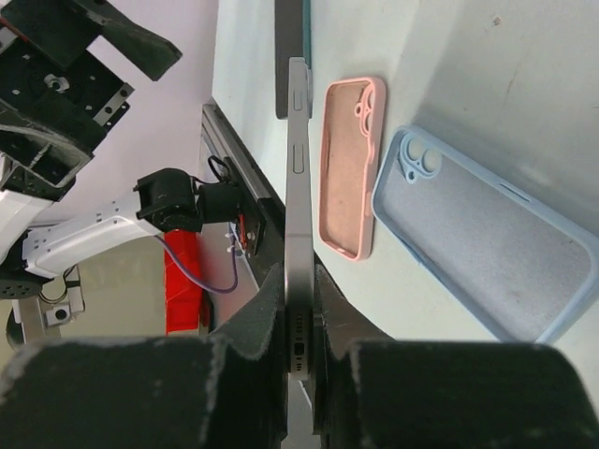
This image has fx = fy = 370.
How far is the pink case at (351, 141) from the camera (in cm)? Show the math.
Real size ≈ 15.3 cm
Edge pixels: (342, 253), (357, 78)
Size in the image = √((357 − 342)² + (253 − 78)²) = 176 px
Distance = focal length × real size ÷ size in the image = 370 × 15.3 ÷ 176 = 32.2 cm
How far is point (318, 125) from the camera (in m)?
0.37
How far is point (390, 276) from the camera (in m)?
0.29
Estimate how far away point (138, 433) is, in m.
0.03
